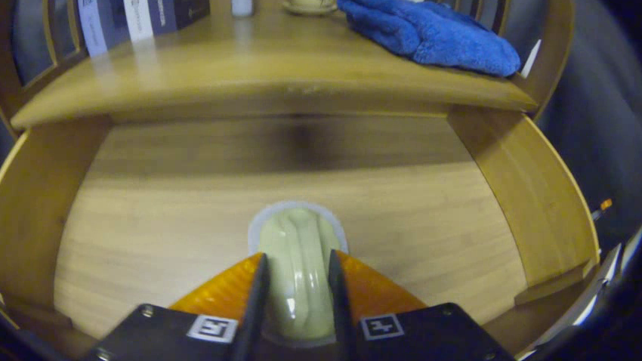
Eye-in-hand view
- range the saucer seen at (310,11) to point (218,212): 0.318 m
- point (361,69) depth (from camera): 0.162 m
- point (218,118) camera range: 0.284 m
